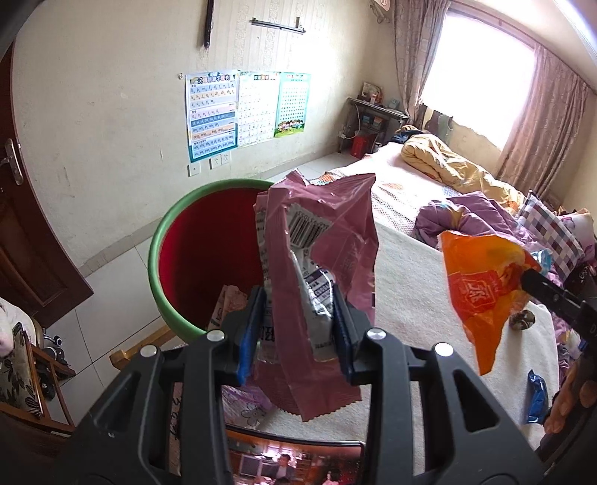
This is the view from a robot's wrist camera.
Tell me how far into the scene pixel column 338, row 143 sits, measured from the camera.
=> 263 cm
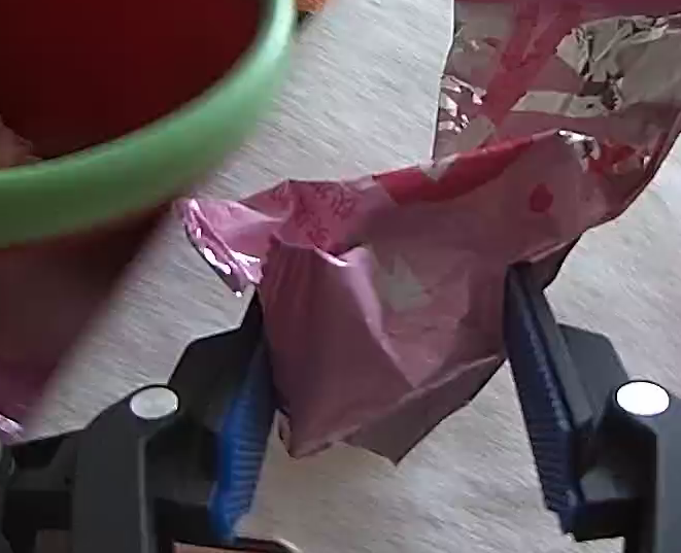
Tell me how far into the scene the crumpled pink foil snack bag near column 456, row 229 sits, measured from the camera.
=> 11 cm
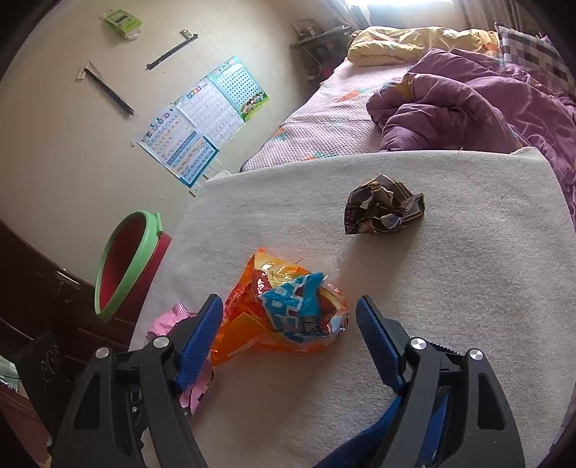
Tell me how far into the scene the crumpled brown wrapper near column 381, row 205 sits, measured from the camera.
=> 14 cm
